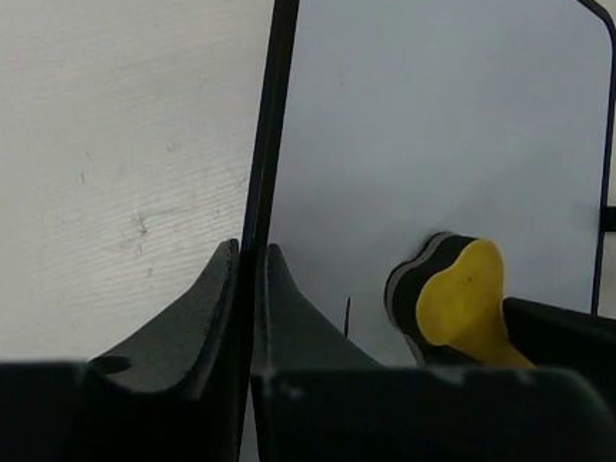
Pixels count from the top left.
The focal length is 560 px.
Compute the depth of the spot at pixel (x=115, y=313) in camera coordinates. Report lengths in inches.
11.6
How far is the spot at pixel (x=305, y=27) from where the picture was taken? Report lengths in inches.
6.4
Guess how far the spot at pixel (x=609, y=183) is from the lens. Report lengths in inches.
12.2
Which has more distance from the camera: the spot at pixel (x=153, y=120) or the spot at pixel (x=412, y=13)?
spot at pixel (x=153, y=120)
